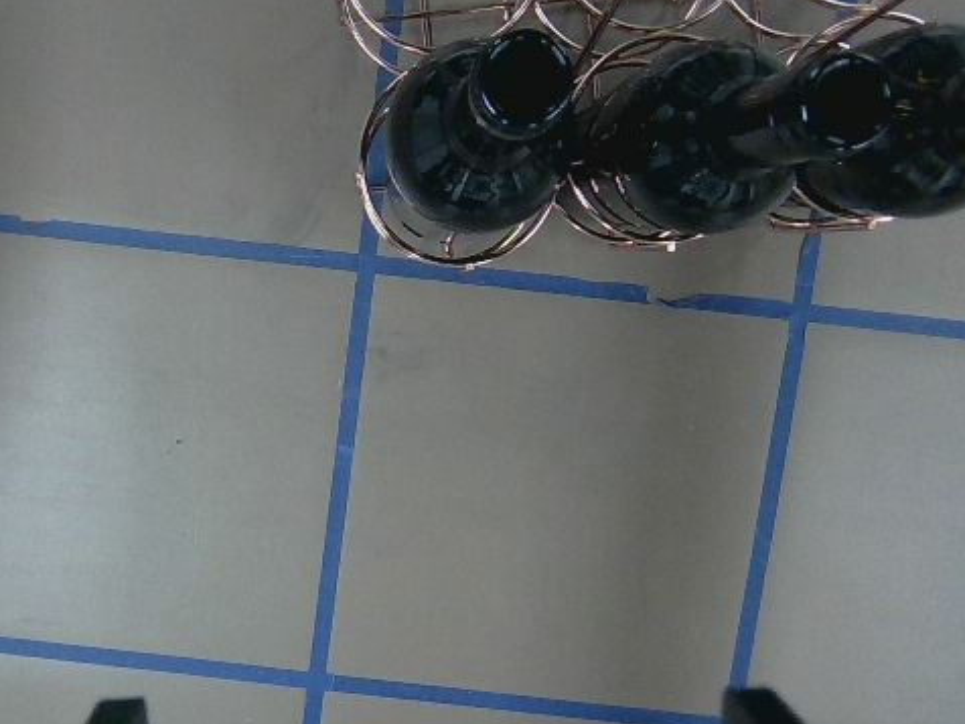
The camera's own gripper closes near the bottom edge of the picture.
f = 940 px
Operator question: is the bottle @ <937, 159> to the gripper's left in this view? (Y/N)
N
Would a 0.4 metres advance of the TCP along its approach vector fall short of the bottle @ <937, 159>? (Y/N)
N
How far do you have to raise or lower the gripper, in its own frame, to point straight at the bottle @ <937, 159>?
up 0.115 metres
